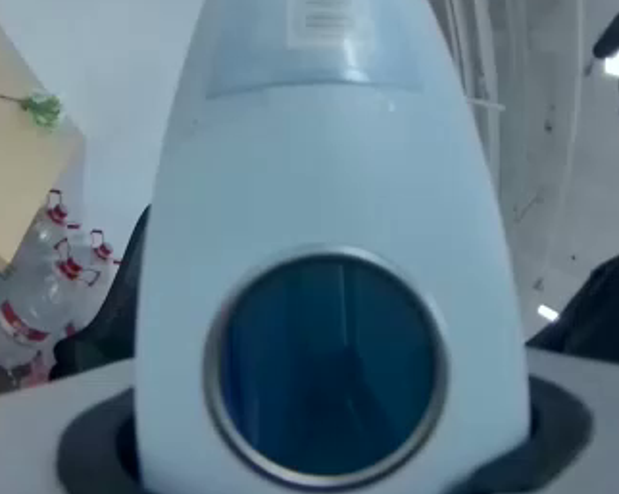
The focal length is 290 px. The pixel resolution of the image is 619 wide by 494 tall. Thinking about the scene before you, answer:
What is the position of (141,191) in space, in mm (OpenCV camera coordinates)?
(-852, -261, 1336)

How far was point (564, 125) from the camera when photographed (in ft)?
6.68

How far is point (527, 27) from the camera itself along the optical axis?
1495mm

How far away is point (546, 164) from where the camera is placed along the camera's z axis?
7.993ft

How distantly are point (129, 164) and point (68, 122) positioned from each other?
13.73 inches

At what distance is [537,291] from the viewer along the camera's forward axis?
11.027 ft

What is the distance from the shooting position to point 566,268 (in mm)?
3107

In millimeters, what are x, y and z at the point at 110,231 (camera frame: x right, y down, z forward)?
(-1020, -52, 1337)

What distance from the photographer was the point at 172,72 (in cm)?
114.5

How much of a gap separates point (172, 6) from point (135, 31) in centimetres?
20.7

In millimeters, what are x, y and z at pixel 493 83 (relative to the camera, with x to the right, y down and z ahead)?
(1292, -1109, 1605)

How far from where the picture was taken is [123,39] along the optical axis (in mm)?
955

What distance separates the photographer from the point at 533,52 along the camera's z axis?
1690mm

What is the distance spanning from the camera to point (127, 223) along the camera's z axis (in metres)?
1.37
